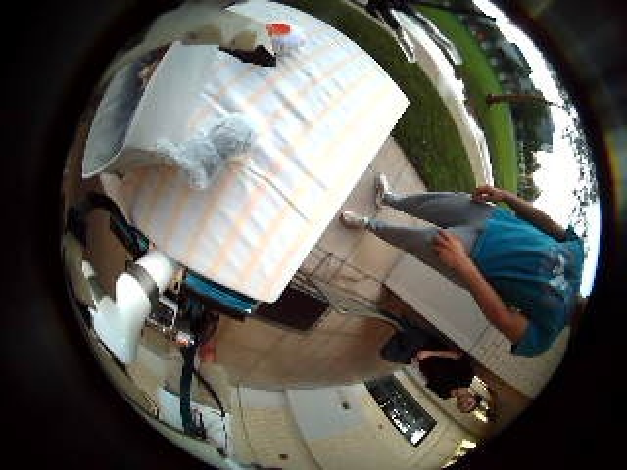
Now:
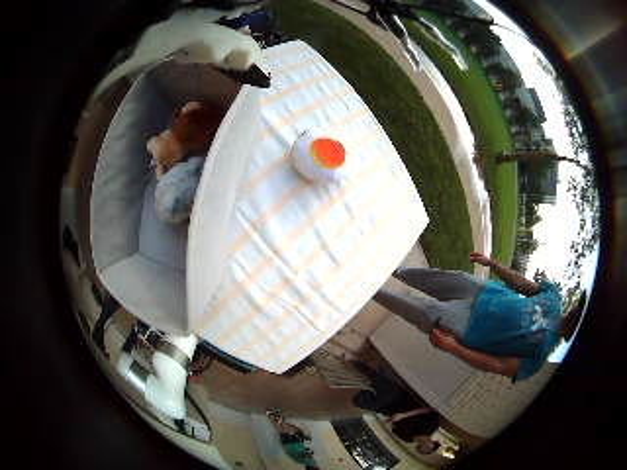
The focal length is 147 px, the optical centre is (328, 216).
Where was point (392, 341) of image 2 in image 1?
[410, 282]
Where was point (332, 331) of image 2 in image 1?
[319, 223]
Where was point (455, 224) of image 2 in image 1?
[453, 158]
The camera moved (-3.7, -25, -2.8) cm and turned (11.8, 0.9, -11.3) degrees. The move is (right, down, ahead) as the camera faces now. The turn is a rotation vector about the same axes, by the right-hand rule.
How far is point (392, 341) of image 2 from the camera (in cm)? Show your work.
Match in image 1: (410, 282)
Lens distortion: too large to triangulate
Depth ≈ 120.1 cm
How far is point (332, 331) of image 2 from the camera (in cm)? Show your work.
Match in image 1: (319, 223)
Lens distortion: too large to triangulate
Depth ≈ 35.1 cm
